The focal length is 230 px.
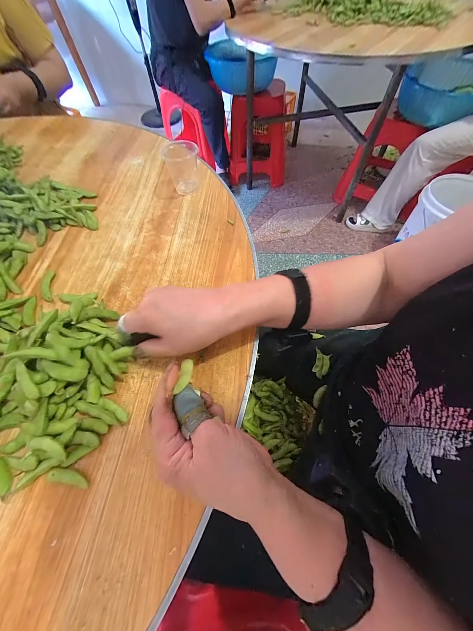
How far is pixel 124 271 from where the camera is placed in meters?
0.352

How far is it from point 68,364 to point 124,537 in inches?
6.48

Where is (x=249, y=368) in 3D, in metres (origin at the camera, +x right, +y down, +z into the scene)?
(0.016, 0.063, 0.276)

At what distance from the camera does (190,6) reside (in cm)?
93.7

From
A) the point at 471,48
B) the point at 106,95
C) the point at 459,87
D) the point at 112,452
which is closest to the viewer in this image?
the point at 112,452

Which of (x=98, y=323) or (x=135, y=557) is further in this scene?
(x=98, y=323)

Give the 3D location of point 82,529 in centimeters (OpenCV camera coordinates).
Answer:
(-13.7, 19.0, 20.7)

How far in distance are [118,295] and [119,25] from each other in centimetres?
231.1

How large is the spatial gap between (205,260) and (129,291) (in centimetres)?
12.0

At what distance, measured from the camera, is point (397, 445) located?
21.9 cm

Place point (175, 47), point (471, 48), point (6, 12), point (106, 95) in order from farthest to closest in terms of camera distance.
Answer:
point (106, 95) > point (175, 47) > point (471, 48) > point (6, 12)

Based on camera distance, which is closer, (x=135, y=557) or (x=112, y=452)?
(x=135, y=557)

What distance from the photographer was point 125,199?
43.8 centimetres

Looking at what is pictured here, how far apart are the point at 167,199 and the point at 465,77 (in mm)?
1530

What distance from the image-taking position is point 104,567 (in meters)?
0.194

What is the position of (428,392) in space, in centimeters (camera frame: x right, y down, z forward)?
(16.3, 6.5, 19.7)

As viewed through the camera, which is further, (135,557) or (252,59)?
(252,59)

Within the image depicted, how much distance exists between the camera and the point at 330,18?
922mm

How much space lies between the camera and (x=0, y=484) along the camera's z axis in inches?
8.47

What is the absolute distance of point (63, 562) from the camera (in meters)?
0.196

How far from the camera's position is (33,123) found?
561mm

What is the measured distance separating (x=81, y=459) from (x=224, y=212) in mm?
395

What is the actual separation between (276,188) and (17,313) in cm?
158.9
